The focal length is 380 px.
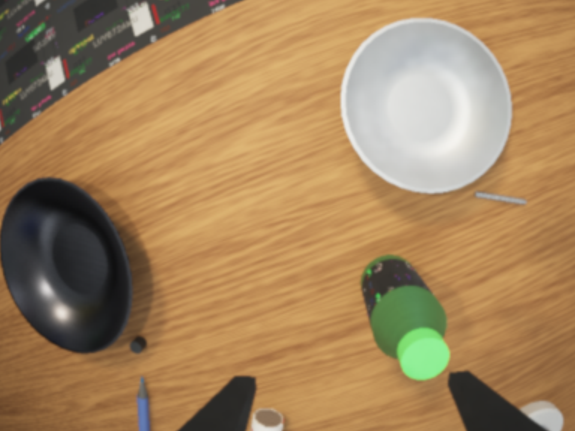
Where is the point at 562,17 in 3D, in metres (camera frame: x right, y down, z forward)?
(0.279, -0.211, 0.278)

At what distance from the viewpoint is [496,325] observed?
34.0cm

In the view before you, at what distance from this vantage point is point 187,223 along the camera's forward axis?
1.157 feet

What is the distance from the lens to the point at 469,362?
13.75 inches

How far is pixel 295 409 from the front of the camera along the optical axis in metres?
0.377

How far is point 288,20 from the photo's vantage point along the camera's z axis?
12.29 inches

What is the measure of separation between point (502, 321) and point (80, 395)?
1.718 feet

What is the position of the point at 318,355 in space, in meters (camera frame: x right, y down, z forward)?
(0.029, 0.142, 0.363)

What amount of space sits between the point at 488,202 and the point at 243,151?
235mm

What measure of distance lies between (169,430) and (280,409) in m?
0.151

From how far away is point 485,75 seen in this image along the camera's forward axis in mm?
277

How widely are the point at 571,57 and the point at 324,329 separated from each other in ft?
1.258

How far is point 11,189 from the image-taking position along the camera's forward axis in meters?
0.371

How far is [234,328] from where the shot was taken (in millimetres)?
366

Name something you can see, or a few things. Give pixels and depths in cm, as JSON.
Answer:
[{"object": "cap", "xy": [138, 344], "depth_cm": 36.6}, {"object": "marker", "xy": [144, 418], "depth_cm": 38.7}, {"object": "bowl", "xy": [426, 105], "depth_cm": 30.9}, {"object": "bottle", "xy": [405, 316], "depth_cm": 22.7}]
